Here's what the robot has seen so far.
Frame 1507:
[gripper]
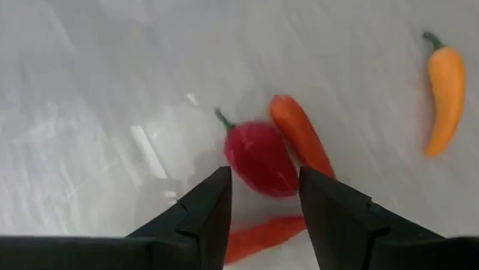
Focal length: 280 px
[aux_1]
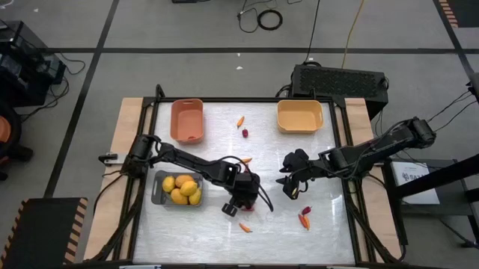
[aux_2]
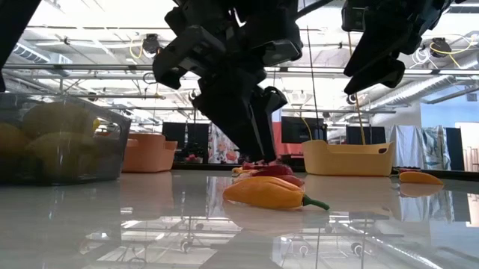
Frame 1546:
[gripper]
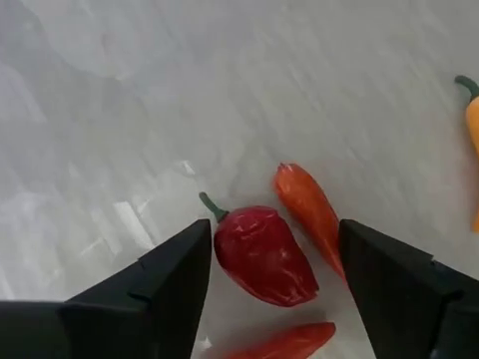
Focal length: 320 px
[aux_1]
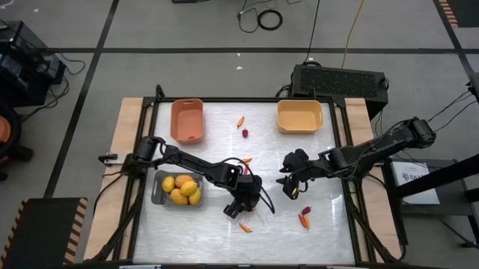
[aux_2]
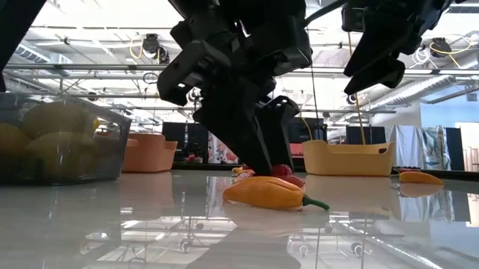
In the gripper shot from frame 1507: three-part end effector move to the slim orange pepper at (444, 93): 84 mm to the right / 29 mm up / 32 mm forward.
